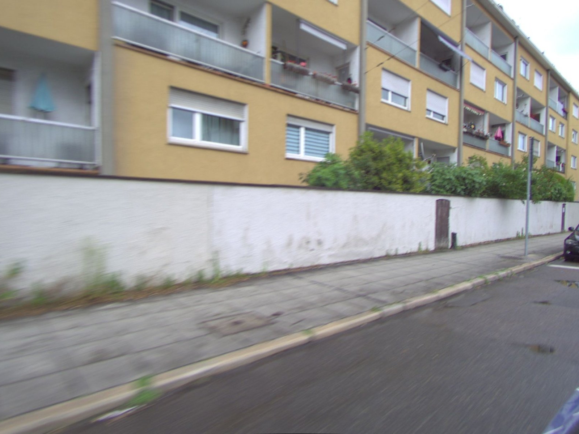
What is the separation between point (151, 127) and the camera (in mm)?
8801

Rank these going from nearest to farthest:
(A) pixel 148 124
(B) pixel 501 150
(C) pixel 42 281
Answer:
(C) pixel 42 281 < (A) pixel 148 124 < (B) pixel 501 150

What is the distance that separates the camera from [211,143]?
32.9 ft

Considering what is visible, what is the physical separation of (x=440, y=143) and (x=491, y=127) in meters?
10.9

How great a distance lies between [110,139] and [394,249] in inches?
303

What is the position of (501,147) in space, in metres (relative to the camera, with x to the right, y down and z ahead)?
(14.94, -4.73, 24.78)

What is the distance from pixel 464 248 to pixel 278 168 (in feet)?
23.5

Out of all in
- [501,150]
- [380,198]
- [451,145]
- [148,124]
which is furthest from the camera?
[501,150]

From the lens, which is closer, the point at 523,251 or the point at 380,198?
the point at 380,198

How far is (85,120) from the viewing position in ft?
29.7

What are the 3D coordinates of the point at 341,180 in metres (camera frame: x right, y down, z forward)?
(1.27, -0.86, 8.80)

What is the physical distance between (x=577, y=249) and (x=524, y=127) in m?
20.6

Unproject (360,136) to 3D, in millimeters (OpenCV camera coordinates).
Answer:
(2105, -2281, 10541)

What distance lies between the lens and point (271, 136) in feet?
36.9

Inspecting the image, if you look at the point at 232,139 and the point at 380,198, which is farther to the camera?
the point at 232,139

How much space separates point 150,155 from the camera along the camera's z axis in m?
8.82

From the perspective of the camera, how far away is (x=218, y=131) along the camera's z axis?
10629 millimetres

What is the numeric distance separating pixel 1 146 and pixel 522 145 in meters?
31.9

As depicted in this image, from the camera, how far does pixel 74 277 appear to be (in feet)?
16.6

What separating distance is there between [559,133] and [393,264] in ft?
121

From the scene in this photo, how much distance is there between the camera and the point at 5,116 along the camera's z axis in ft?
26.9

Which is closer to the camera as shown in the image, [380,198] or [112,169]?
[112,169]

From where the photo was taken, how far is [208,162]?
9881mm
